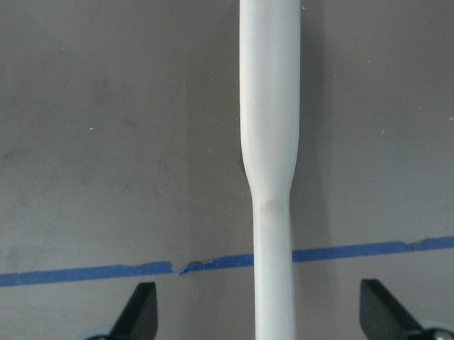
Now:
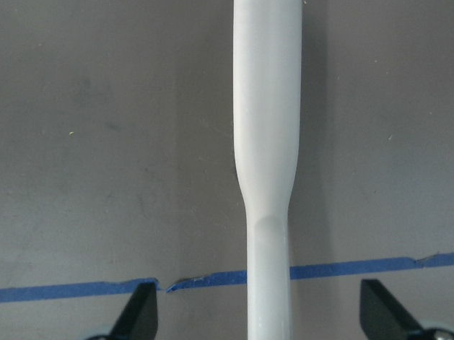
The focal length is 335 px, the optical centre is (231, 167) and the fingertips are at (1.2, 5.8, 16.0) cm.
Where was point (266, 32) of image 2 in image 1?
[268, 36]
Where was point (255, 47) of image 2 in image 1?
[259, 49]
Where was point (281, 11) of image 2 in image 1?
[282, 18]
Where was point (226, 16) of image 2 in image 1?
[231, 22]
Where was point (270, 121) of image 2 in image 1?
[272, 116]
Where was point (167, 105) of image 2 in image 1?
[179, 103]
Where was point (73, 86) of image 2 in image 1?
[93, 86]
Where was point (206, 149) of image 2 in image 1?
[214, 142]
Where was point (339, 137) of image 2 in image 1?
[336, 131]
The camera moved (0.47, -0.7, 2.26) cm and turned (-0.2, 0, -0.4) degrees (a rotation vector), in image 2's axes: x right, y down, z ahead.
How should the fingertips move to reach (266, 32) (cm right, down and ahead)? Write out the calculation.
Same point in image 1: (268, 36)
Lens distortion: small
Corrected for the turn = (268, 36) rotated by (0.2, 0, 0.4) degrees = (269, 35)
Disparity in x = 269 - 266 = 3 px, too small to triangulate
Estimated depth ≈ 18.8 cm
Right of the camera = (x - centre x) · depth / focal length = (266 - 231) · 18.8 / 335 = 2.0 cm
Down from the camera = (y - centre y) · depth / focal length = (32 - 167) · 18.8 / 335 = -7.6 cm
Offset = (right, down, depth) - fingertips = (2.0, -7.6, 18.8) - (1.2, 5.8, 16.0) = (0.8, -13.4, 2.8) cm
Between the fingers? no
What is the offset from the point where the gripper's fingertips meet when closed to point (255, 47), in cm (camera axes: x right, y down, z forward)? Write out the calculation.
Same point in image 1: (259, 49)
Lens distortion: small
Corrected for the turn = (259, 49) rotated by (0.2, 0, 0.4) degrees = (260, 48)
Disparity in x = 260 - 255 = 5 px, too small to triangulate
Estimated depth ≈ 18.7 cm
Right of the camera = (x - centre x) · depth / focal length = (255 - 231) · 18.7 / 335 = 1.3 cm
Down from the camera = (y - centre y) · depth / focal length = (47 - 167) · 18.7 / 335 = -6.7 cm
Offset = (right, down, depth) - fingertips = (1.3, -6.7, 18.7) - (1.2, 5.8, 16.0) = (0.1, -12.5, 2.7) cm
Between the fingers? no
